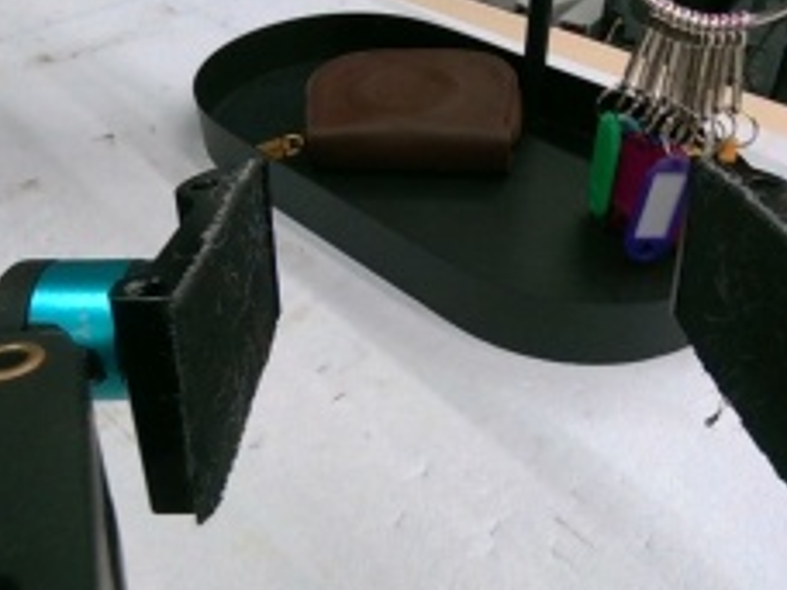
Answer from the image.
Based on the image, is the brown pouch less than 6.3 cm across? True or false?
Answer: false
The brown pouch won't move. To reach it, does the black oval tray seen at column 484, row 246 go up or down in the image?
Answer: up
